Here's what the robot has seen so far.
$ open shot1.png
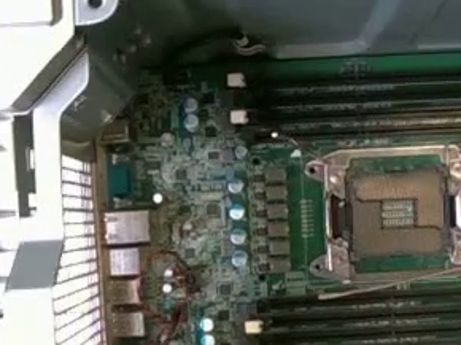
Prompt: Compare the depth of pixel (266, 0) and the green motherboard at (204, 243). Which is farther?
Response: green motherboard at (204, 243)

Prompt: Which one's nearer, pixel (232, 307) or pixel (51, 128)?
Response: pixel (51, 128)

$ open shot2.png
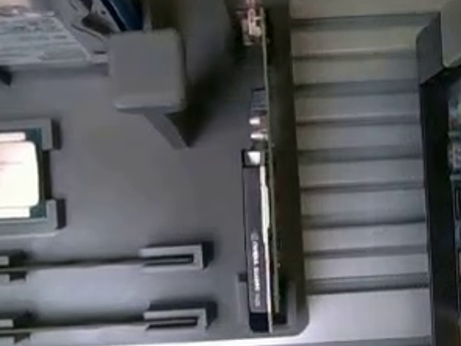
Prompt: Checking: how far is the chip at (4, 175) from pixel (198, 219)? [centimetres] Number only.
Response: 11.5

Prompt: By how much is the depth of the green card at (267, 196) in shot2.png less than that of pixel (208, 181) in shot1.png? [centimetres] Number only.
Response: 6.9

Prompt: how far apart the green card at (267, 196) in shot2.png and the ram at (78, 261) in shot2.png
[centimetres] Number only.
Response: 13.4

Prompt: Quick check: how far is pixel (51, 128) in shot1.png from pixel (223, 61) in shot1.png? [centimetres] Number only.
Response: 15.3

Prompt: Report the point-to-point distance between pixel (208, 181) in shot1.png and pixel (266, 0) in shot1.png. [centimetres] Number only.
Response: 12.0

